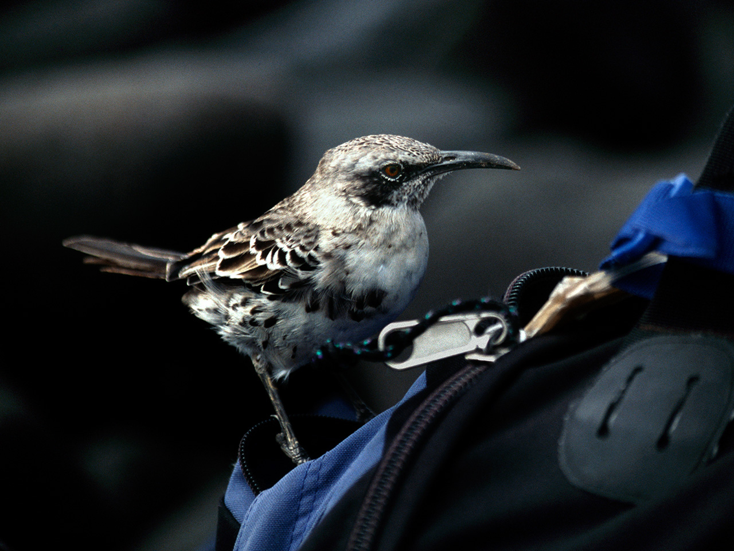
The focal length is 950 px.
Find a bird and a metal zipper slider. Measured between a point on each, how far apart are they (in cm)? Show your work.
Bird: at (309, 259), depth ≈ 35.7 cm
Metal zipper slider: at (449, 340), depth ≈ 28.7 cm
Offset in the image plane ≈ 5.3 cm
Depth offset = 35.7 − 28.7 = 7.0 cm
Straight-line distance = √(offset in the image plane² + depth offset²) = √(5.3² + 7.0²) = 8.8 cm
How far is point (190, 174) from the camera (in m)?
0.442
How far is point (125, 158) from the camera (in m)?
0.441
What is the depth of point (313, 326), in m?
0.354
